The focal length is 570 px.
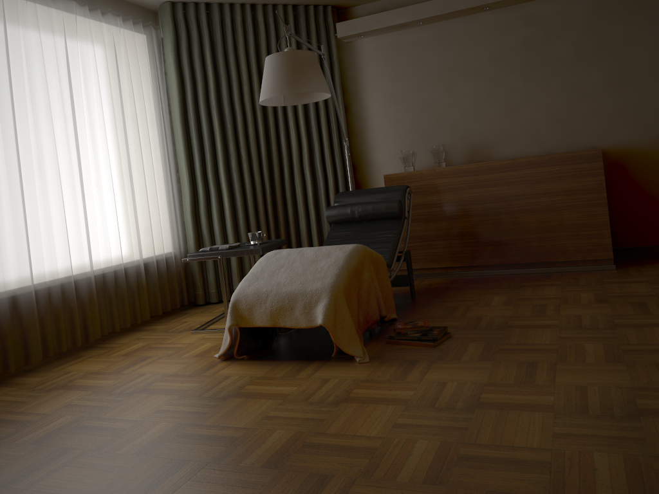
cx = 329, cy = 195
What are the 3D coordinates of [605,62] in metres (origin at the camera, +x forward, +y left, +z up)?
(4.49, -2.18, 1.06)

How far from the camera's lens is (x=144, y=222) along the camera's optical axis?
425 cm

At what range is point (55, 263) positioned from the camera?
346 cm

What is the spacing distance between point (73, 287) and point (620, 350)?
3.06 meters

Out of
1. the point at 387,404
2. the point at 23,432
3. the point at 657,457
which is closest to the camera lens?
the point at 657,457

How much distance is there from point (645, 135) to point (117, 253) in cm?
405

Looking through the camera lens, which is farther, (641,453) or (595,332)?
(595,332)

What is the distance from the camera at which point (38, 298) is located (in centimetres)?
337

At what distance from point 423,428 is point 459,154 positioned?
335 cm

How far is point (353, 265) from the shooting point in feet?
9.81

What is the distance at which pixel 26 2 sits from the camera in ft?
11.5

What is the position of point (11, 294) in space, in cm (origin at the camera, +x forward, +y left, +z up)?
(322, 180, -56)

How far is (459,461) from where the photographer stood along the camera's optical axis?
1.68 metres

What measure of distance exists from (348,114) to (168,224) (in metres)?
1.96

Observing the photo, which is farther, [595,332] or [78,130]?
[78,130]

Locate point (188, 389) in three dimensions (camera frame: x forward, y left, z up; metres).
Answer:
(2.61, 0.65, -0.89)

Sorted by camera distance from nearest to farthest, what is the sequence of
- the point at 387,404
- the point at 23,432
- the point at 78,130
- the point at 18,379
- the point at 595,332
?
the point at 387,404
the point at 23,432
the point at 595,332
the point at 18,379
the point at 78,130

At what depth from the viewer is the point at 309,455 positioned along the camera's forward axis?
1.83 meters

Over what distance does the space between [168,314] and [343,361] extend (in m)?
2.16

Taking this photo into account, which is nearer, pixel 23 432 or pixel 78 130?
pixel 23 432

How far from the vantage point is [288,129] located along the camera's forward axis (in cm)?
500

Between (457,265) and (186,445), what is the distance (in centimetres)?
303

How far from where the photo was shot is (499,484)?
1533mm
